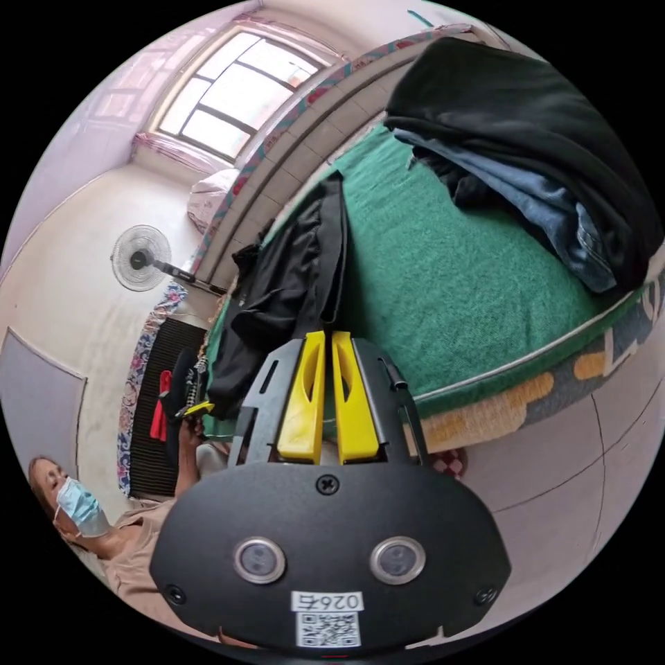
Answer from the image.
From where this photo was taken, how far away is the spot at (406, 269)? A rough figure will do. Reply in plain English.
The spot at (406, 269) sits about 25 cm away.
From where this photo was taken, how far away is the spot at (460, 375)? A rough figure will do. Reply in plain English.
The spot at (460, 375) sits about 17 cm away.
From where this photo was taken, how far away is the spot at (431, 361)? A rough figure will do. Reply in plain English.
The spot at (431, 361) sits about 19 cm away.
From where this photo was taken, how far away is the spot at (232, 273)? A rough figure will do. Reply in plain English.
The spot at (232, 273) sits about 198 cm away.
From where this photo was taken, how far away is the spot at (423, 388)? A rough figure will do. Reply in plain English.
The spot at (423, 388) sits about 19 cm away.
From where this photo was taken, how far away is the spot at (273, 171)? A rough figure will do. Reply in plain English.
The spot at (273, 171) sits about 120 cm away.
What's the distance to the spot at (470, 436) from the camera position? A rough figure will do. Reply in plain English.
Somewhere near 16 cm.
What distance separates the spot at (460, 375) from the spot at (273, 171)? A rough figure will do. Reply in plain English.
About 186 cm.
